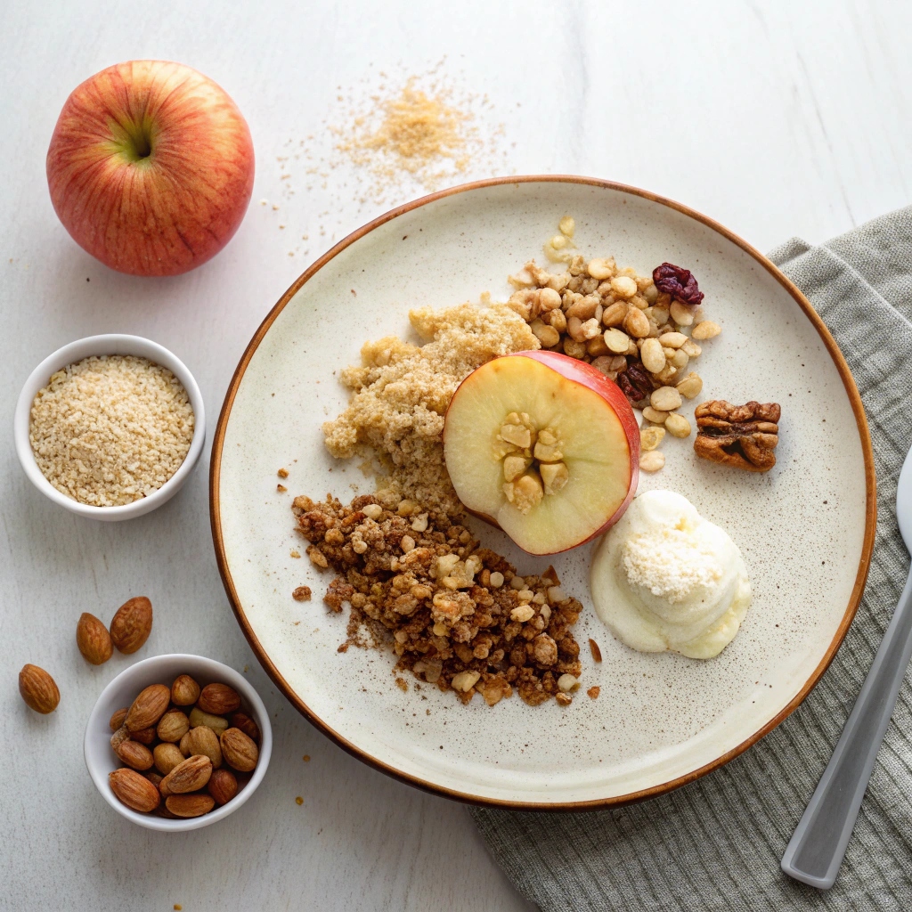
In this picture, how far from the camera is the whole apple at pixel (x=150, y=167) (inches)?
About 18.8 inches.

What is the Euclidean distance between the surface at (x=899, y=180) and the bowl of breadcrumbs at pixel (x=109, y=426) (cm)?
About 34.0 centimeters.

